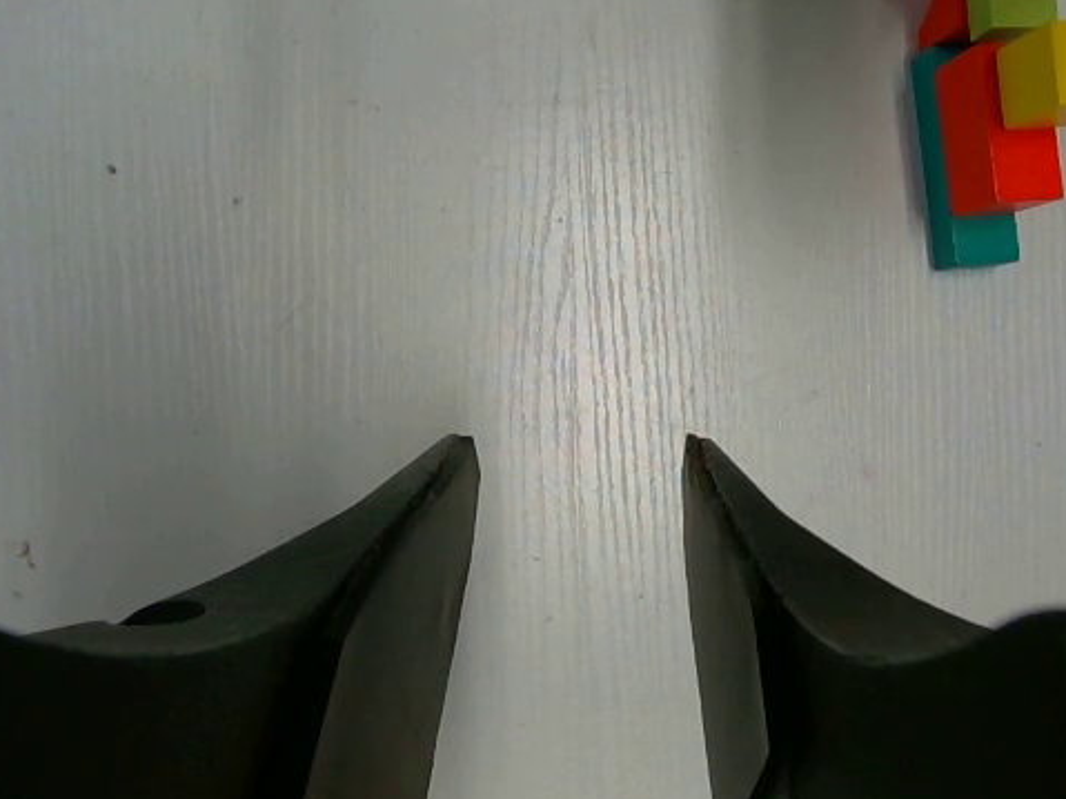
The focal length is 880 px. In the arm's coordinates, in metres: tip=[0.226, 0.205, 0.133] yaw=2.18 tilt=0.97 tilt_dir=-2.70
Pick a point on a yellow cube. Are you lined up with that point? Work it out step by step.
Yellow cube: pixel (1062, 72)
Spot straight below the gripper: (503, 442)
Gap right in the image ~ 0.148 m
Gap up in the image ~ 0.105 m
Image right, in the arm's axes = (cos(yaw), sin(yaw)) = (cos(2.18), sin(2.18)) = (-0.572, 0.820)
Image up, in the arm's axes = (-sin(yaw), cos(yaw)) = (-0.820, -0.572)
Move = gap right * image right + gap up * image up = 0.148 * (-0.572, 0.820) + 0.105 * (-0.820, -0.572) = (-0.171, 0.061) m
New position = tip + move = (0.226, 0.205) + (-0.171, 0.061) = (0.055, 0.266) m
Length of the move = sqrt((-0.171)**2 + 0.061**2) = 0.182 m
Lined up (within 0.02 m)? 0.182 >= 0.02, so no
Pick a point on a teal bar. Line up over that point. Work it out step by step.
Teal bar: pixel (982, 239)
Spot straight below the gripper: (503, 442)
Gap right in the image ~ 0.157 m
Gap up in the image ~ 0.068 m
Image right, in the arm's axes = (cos(yaw), sin(yaw)) = (cos(2.18), sin(2.18)) = (-0.572, 0.820)
Image up, in the arm's axes = (-sin(yaw), cos(yaw)) = (-0.820, -0.572)
Move = gap right * image right + gap up * image up = 0.157 * (-0.572, 0.820) + 0.068 * (-0.820, -0.572) = (-0.146, 0.090) m
New position = tip + move = (0.226, 0.205) + (-0.146, 0.090) = (0.080, 0.295) m
Length of the move = sqrt((-0.146)**2 + 0.090**2) = 0.172 m
Lined up to begin with (within 0.02 m)? 0.172 >= 0.02, so no
